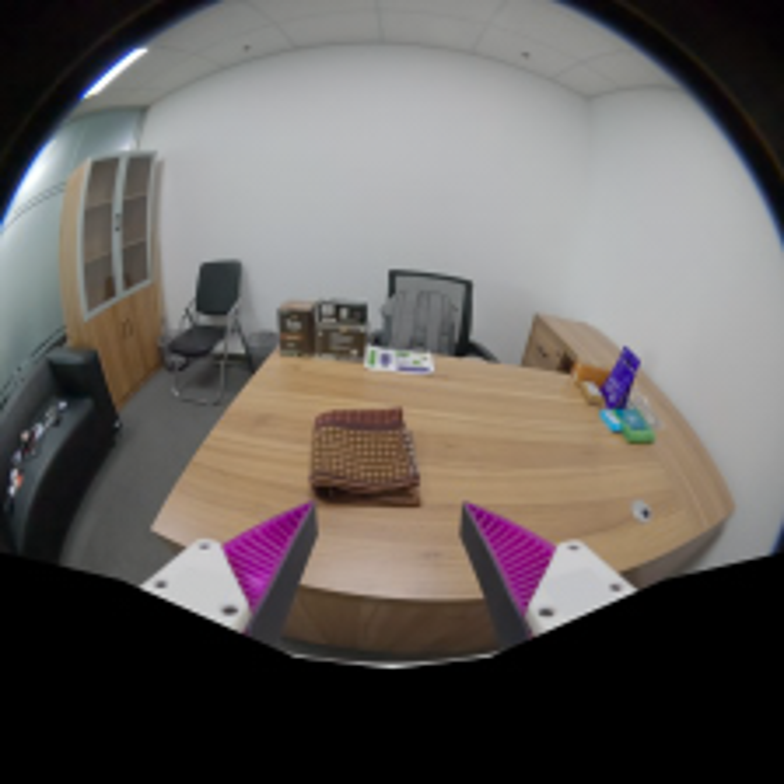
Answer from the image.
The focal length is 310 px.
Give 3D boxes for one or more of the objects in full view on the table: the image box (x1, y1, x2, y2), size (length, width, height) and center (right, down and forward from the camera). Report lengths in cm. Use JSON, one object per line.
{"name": "brown woven cloth", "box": [312, 410, 420, 508], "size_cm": [17.5, 17.4, 4.9], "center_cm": [-5.0, 11.4, 52.2]}

